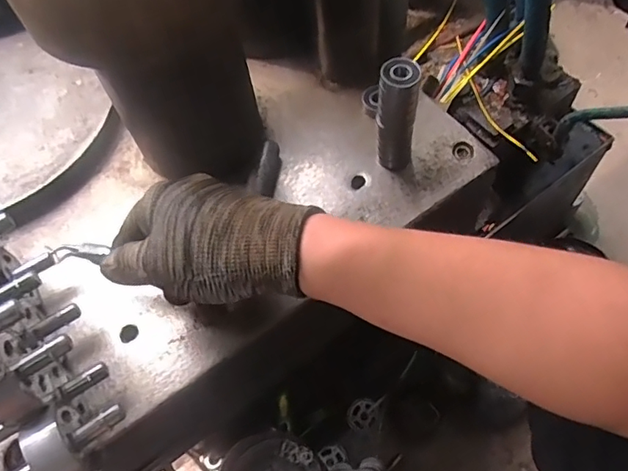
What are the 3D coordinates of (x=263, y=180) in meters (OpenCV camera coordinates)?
(-0.043, -0.048, 0.454)

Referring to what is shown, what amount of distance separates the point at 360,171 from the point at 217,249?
205mm

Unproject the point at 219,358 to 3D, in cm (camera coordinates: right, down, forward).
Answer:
(-7.1, 9.4, 40.1)

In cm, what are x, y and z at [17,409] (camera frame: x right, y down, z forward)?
(-16.3, 9.6, 30.0)

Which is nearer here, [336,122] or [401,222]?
[401,222]

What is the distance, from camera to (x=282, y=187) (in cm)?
46.3

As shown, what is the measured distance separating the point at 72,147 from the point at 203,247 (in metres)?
0.26

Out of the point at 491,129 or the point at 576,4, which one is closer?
the point at 491,129

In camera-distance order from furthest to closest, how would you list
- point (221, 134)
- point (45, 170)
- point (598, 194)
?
1. point (598, 194)
2. point (45, 170)
3. point (221, 134)

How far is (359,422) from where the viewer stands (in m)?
0.77

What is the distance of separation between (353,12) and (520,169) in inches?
12.94

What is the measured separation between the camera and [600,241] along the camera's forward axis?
2.909 ft

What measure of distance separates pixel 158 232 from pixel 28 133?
26.9 centimetres

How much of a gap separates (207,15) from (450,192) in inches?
9.49

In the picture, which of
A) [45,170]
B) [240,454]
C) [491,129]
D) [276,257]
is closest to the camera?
[276,257]

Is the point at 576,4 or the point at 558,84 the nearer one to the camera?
the point at 558,84

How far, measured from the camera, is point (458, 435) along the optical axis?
0.76 meters

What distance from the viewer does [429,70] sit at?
2.147 feet

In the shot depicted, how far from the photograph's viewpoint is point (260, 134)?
0.49m

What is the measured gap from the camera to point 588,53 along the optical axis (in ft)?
3.71

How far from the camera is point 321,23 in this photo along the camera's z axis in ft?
1.58

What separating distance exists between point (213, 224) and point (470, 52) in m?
0.44

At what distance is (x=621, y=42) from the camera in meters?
1.14
